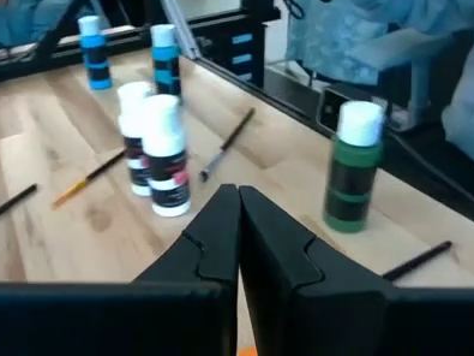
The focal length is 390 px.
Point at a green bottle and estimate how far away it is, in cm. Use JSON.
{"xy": [353, 165], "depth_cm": 26.6}
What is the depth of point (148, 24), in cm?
72.6
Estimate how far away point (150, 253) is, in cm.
29.5
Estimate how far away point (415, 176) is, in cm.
35.3
